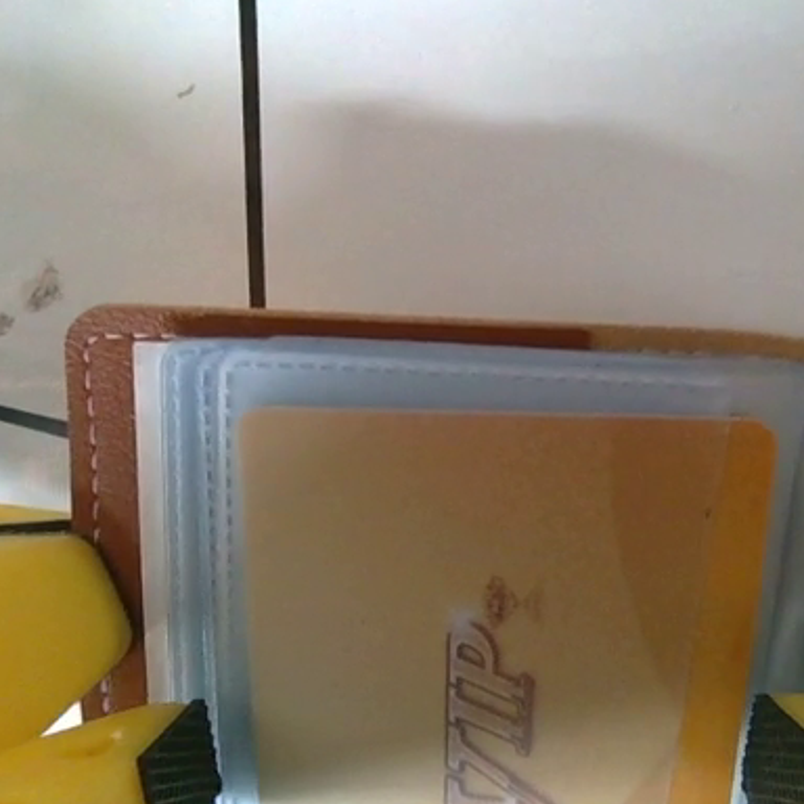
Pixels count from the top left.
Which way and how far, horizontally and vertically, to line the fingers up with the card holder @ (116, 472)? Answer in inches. 1.6 in left, 1.1 in up.
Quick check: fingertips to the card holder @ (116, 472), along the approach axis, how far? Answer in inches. 0.5 in.
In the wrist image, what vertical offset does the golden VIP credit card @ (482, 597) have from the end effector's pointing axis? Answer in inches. 0.7 in up.
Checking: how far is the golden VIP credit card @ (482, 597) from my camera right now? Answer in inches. 3.5 in.
